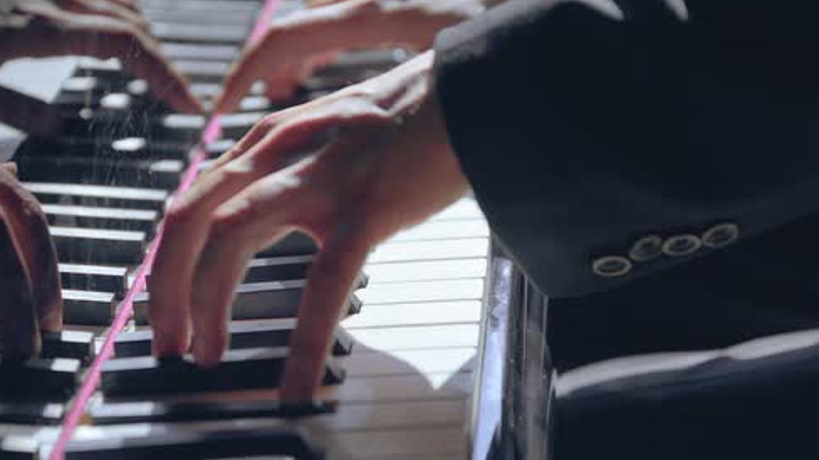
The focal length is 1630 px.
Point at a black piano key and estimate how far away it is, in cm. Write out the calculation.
Position in the image: (198, 376)
Opposite edges: (101, 378), (338, 366)
Apparent size = √((338 - 101)² + (378 - 366)²) = 237 px
Real size ≈ 8.5 cm
Distance = focal length · real size / apparent size = 1630 · 8.5 / 237 = 58.5 cm
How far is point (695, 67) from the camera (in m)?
0.595
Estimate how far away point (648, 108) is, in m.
0.593
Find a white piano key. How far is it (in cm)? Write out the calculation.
Position in the image: (395, 415)
Opposite edges: (306, 423), (467, 408)
Apparent size = √((467 - 306)² + (423 - 408)²) = 162 px
Real size ≈ 5.8 cm
Distance = focal length · real size / apparent size = 1630 · 5.8 / 162 = 58.4 cm
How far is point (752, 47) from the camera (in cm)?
60.3
